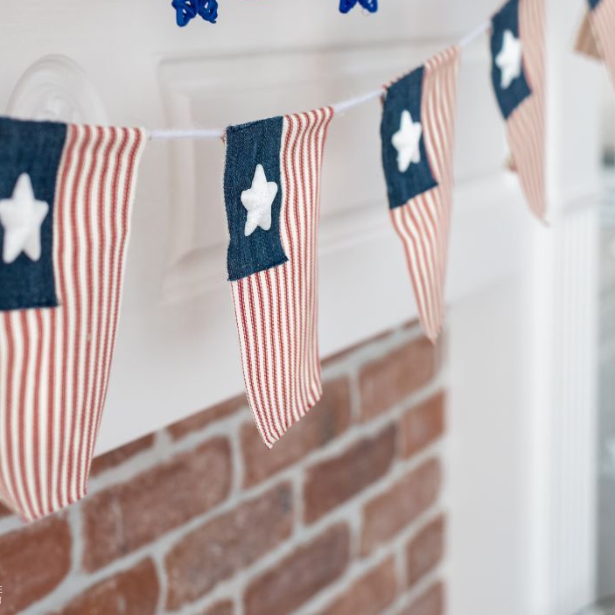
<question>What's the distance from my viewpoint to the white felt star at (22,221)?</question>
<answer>It's roughly 29.7 in from the lens.</answer>
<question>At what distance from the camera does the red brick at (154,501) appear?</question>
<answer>45.3 in or so.</answer>
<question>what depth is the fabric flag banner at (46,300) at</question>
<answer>Its depth is about 30.3 in.</answer>
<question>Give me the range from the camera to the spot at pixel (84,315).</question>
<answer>The camera is 31.2 in from the spot at pixel (84,315).</answer>
